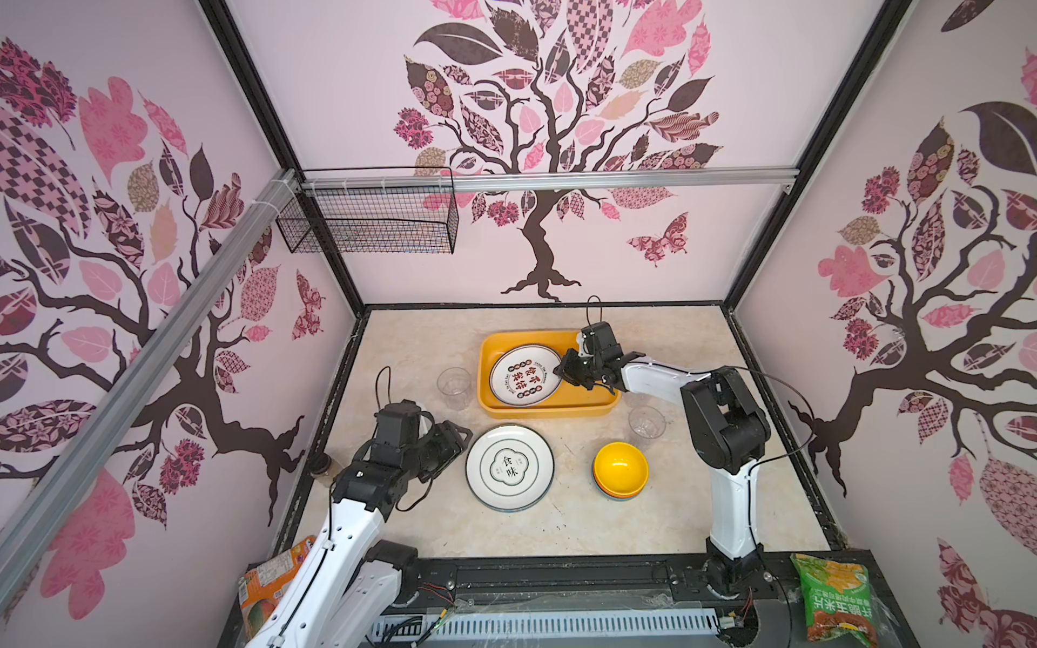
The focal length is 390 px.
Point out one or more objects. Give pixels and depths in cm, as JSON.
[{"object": "yellow upturned bowl", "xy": [620, 471], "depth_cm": 87.3}, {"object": "green snack bag", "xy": [839, 602], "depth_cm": 70.2}, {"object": "black base rail", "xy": [675, 581], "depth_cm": 75.5}, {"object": "black wire basket", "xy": [315, 221], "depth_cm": 98.8}, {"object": "white vented strip", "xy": [372, 627], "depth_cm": 72.1}]
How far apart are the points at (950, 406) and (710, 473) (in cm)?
41.0
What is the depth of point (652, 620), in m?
0.725
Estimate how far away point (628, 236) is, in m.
1.107
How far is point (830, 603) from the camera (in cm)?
70.1
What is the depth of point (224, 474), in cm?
68.1
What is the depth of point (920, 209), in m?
0.672
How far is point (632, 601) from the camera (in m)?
0.741
